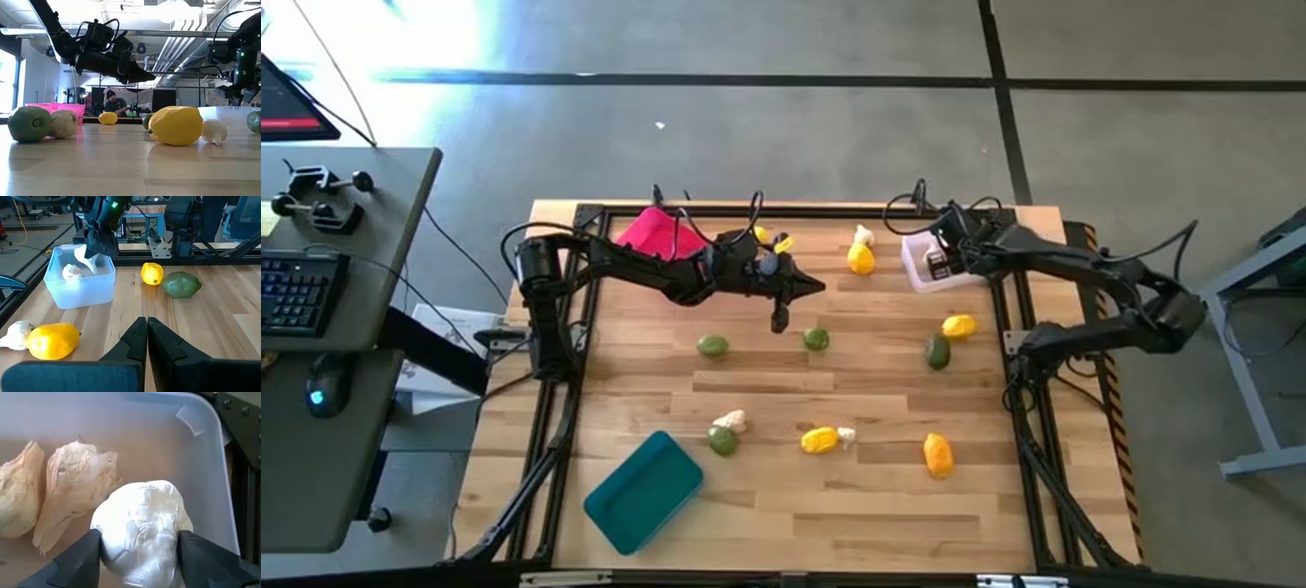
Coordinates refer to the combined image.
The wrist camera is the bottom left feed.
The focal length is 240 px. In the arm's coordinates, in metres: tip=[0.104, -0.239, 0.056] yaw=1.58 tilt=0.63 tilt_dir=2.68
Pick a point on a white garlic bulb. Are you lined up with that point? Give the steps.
White garlic bulb: pixel (142, 534)
Where the gripper would land if lowered straight down: (144, 539)
Error right in the image ≈ -0.007 m
Error up in the image ≈ 0.002 m
Image right, in the arm's axes = (cos(yaw), sin(yaw)) = (cos(1.58), sin(1.58)) = (-0.009, 1.000)
Image up, in the arm's axes = (-sin(yaw), cos(yaw)) = (-1.000, -0.009)
Move = error right × image right + error up × image up = -0.007 × (-0.009, 1.000) + 0.002 × (-1.000, -0.009) = (-0.002, -0.007) m
Goal = tip + move = (0.104, -0.239) + (-0.002, -0.007) = (0.102, -0.246) m
Distance to move = √((-0.002)² + (-0.007)²) = 0.007 m
Lined up (within 0.02 m)? 0.007 < 0.02, so yes
